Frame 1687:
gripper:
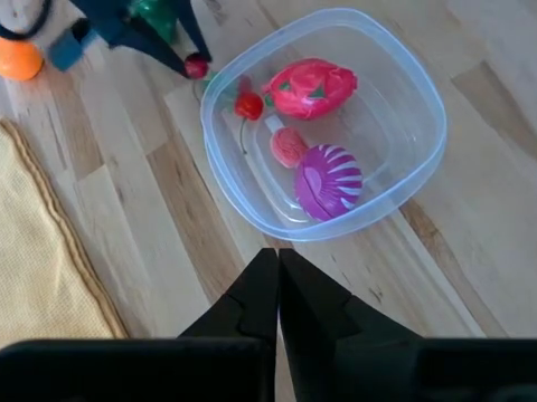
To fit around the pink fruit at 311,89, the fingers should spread 6 centimetres.
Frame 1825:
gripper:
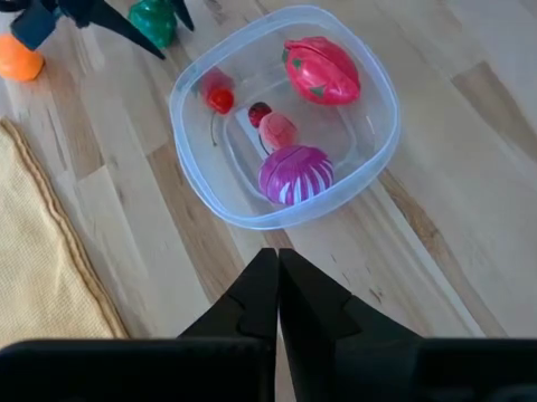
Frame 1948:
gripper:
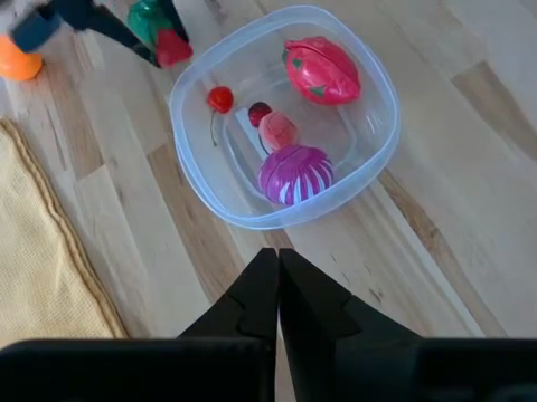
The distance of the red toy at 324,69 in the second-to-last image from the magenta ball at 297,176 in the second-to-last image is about 9 centimetres.
